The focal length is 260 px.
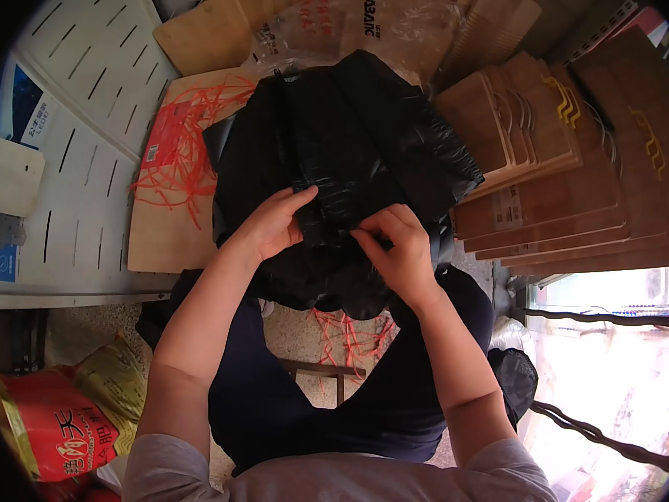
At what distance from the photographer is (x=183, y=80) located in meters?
0.498

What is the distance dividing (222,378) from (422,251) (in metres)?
0.399

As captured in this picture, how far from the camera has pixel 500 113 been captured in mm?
391

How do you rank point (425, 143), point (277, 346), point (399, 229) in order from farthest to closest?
point (277, 346), point (425, 143), point (399, 229)

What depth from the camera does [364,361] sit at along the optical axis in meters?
0.805

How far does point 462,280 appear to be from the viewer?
0.433m

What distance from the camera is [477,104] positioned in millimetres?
421

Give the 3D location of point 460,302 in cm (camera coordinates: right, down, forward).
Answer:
(20.9, 8.6, 38.4)

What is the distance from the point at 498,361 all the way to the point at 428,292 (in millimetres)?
364

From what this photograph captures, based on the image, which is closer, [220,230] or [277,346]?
[220,230]

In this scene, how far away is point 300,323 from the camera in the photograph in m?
0.808

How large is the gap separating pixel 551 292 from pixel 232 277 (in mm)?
1267

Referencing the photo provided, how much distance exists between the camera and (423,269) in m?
0.278

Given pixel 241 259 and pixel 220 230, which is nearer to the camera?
pixel 241 259

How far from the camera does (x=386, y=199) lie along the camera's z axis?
383 millimetres

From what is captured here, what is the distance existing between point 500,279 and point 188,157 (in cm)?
108.7

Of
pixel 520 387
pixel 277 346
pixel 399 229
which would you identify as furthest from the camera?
pixel 277 346

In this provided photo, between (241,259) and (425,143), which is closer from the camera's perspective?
(241,259)

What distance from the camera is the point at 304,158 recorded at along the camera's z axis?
354 mm

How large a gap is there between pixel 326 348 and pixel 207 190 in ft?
1.979

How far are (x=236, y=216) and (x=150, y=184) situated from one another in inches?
11.15

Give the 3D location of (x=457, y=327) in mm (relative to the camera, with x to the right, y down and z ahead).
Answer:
(156, 99, 291)

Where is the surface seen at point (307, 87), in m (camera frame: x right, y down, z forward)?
(-0.051, -0.286, 0.384)
